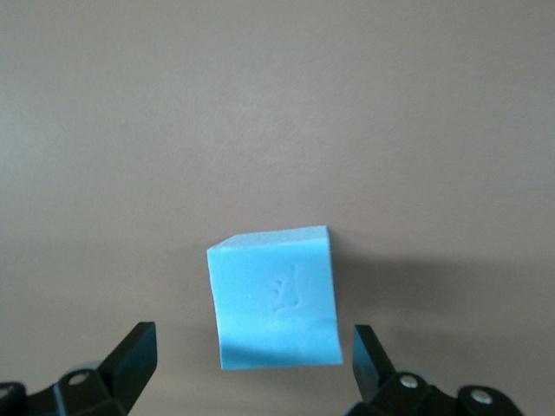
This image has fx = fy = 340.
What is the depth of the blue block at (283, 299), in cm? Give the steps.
Physical size ≈ 5.3 cm
Edge pixels: (215, 307), (333, 294)
Size in pixels = √((333 − 215)² + (307 − 294)²) = 119 px
Depth = focal length × physical size ÷ size in pixels = 340 × 5.3 ÷ 119 = 15.1 cm
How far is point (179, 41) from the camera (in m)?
0.217
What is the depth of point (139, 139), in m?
0.224
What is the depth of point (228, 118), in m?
0.216
